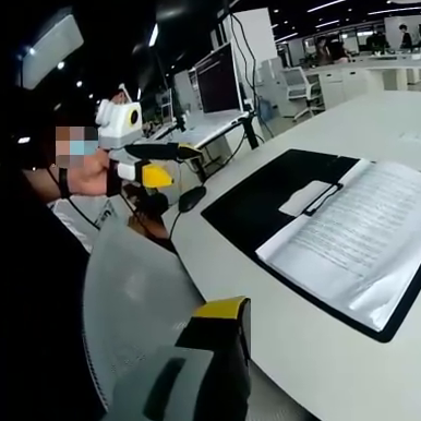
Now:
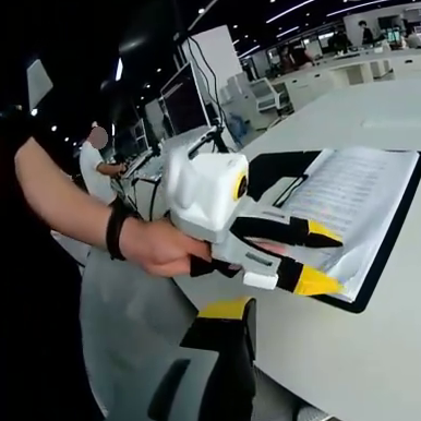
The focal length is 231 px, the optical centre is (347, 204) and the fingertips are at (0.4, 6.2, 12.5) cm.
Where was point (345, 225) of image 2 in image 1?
[379, 247]
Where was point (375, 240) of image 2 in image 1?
[409, 270]
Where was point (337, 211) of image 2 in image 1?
[372, 231]
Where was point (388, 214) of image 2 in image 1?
out of view
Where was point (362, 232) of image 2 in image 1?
[396, 259]
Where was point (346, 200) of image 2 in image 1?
[382, 221]
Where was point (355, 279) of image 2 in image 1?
[386, 308]
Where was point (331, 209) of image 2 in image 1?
[366, 229]
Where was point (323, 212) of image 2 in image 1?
[358, 230]
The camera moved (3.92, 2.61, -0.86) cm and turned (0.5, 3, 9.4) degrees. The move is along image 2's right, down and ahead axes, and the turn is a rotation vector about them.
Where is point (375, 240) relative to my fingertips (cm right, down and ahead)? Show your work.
Match in image 1: (409, 270)
Lens distortion: too large to triangulate
Estimated depth ≈ 27.2 cm
Right of the camera ≈ 3.4 cm
Down from the camera ≈ 4.4 cm
From the fingertips = (right, down, depth) - fingertips = (3.4, 4.4, 27.2) - (0.4, 6.2, 12.5) = (3.0, -1.8, 14.7) cm
Would the fingertips close on that exact spot? no
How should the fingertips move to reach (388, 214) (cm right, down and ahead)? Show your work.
Match in image 1: out of view, so can't triangulate
Estimated depth ≈ 30.3 cm
Right of the camera ≈ 5.5 cm
Down from the camera ≈ 1.4 cm
From the fingertips = (right, down, depth) - fingertips = (5.5, 1.4, 30.3) - (0.4, 6.2, 12.5) = (5.1, -4.8, 17.8) cm
Would the fingertips close on that exact spot? no
